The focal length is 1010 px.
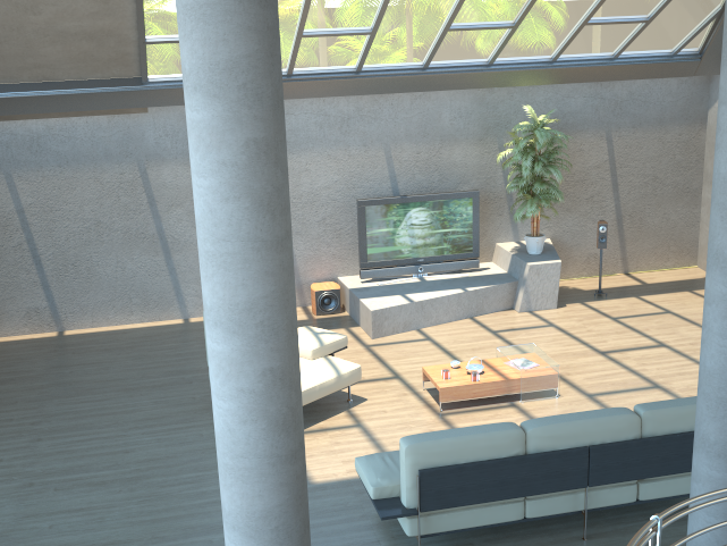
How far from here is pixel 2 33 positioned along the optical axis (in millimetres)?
9431

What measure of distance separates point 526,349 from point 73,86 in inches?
212

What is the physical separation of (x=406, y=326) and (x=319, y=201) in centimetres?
205

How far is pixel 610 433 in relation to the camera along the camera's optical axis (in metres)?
7.03

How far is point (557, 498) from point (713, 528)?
123 inches

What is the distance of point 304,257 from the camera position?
12.8m

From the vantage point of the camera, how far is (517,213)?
1248 centimetres

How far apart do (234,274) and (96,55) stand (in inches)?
270

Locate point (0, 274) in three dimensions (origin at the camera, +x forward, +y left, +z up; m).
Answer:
(12.05, 4.32, -0.02)

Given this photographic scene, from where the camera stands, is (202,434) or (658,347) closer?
(202,434)

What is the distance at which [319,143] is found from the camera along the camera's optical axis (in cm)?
1253

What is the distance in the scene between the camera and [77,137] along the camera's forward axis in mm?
11873

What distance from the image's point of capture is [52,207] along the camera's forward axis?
12.0m

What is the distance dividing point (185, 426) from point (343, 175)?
4445mm

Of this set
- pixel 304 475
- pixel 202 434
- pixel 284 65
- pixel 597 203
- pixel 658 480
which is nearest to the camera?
pixel 304 475

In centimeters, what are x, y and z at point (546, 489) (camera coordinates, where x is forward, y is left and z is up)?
(697, -128, -152)

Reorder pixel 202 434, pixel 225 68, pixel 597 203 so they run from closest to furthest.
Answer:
1. pixel 225 68
2. pixel 202 434
3. pixel 597 203

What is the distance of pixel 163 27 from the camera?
9.66 m

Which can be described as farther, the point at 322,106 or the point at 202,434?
the point at 322,106

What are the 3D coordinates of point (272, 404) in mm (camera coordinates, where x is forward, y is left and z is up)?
(4104, 372, -539)

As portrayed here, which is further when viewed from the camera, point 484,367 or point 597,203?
point 597,203

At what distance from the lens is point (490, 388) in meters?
9.58

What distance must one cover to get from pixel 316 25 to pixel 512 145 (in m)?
3.95
